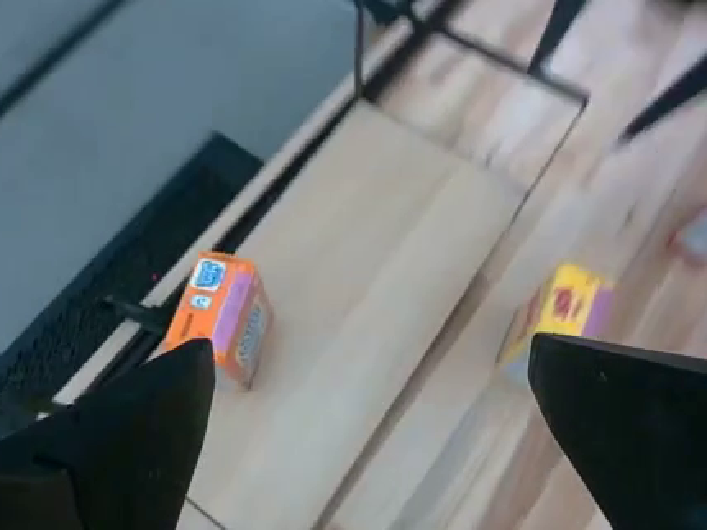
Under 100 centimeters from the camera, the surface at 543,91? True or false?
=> True
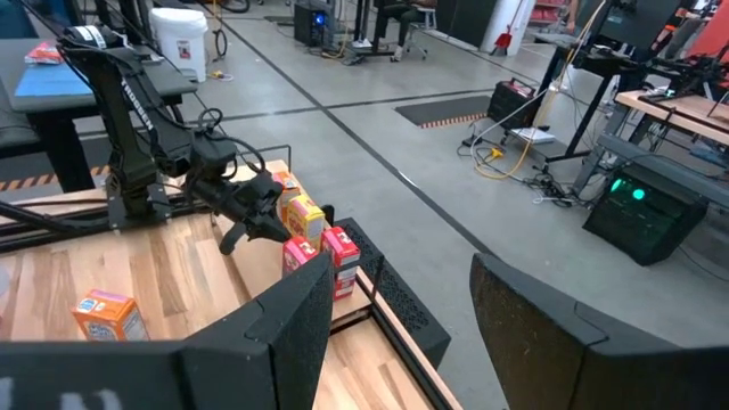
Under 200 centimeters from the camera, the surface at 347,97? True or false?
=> False
